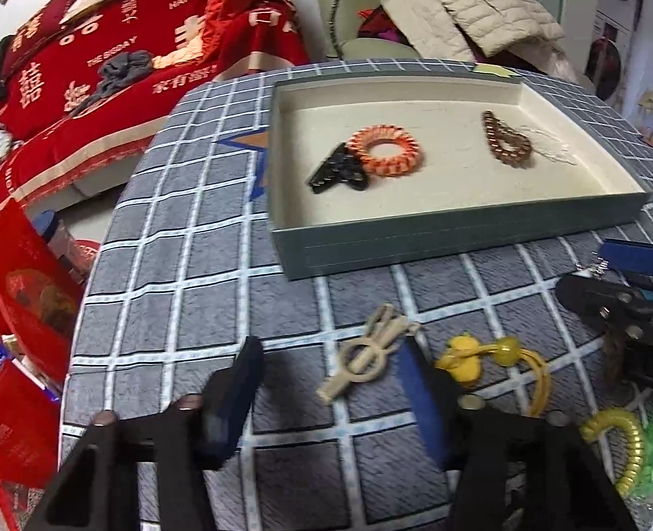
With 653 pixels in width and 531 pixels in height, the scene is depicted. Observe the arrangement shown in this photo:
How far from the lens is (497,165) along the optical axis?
200 mm

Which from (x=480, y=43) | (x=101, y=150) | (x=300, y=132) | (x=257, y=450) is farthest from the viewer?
(x=101, y=150)

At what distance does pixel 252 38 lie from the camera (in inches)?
26.63

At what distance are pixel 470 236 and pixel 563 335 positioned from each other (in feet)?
0.240

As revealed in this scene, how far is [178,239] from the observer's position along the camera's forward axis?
18.0cm

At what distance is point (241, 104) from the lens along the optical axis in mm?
311

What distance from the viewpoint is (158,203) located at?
20.5 centimetres

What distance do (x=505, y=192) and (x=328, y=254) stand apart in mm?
136

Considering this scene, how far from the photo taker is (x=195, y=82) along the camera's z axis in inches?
30.52

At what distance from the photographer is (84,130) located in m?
0.779

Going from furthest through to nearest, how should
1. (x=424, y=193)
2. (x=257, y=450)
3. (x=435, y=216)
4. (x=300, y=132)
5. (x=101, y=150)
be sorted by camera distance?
(x=101, y=150)
(x=300, y=132)
(x=424, y=193)
(x=435, y=216)
(x=257, y=450)

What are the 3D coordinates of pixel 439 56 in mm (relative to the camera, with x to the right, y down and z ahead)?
(258, -479, 551)

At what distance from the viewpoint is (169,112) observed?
0.801m

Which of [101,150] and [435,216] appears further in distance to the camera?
[101,150]

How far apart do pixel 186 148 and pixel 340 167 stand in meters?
0.161

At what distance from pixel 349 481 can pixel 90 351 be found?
0.153m

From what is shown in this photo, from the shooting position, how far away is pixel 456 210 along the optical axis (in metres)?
0.128

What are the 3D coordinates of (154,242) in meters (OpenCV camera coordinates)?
(-0.114, -0.015, 0.181)

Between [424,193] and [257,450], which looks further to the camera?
[424,193]

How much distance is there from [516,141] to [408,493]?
24.5 cm

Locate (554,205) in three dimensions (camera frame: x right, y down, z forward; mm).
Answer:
(125, -33, 131)

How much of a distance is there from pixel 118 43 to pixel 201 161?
152.4 centimetres
